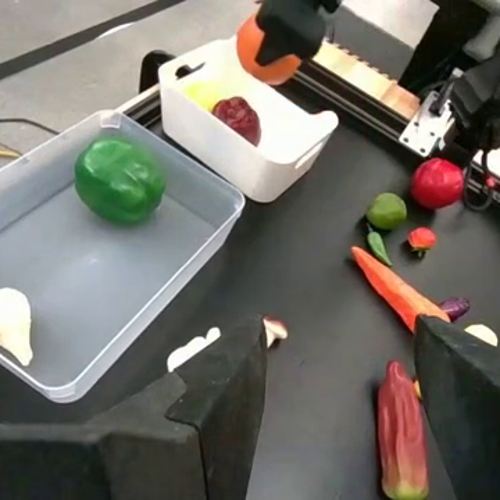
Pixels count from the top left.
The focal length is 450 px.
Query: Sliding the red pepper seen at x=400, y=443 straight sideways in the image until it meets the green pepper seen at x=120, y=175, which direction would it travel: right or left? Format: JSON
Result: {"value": "left"}
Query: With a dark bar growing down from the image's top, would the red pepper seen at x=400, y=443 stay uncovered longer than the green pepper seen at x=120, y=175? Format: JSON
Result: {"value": "yes"}
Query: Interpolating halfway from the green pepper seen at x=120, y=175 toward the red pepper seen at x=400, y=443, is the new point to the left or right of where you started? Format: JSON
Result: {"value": "right"}
